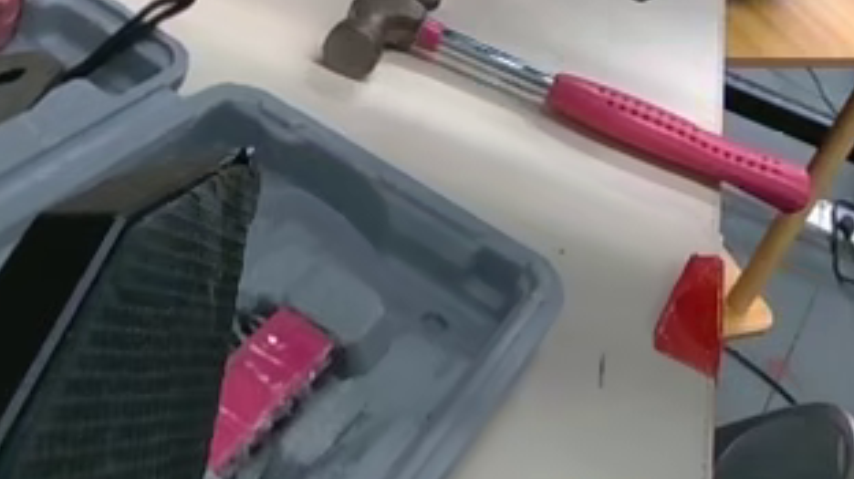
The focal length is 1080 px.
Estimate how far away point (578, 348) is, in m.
0.30
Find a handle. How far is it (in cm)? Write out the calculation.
Position in the image: (609, 113)
Opposite edges: (550, 88), (809, 199)
Size in the image = √((809 − 550)² + (199 − 88)²) = 282 px
True size ≈ 10.5 cm
Depth = focal length × true size ÷ size in the image = 1080 × 10.5 ÷ 282 = 40.2 cm
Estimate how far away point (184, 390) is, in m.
0.08
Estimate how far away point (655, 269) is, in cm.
34.7
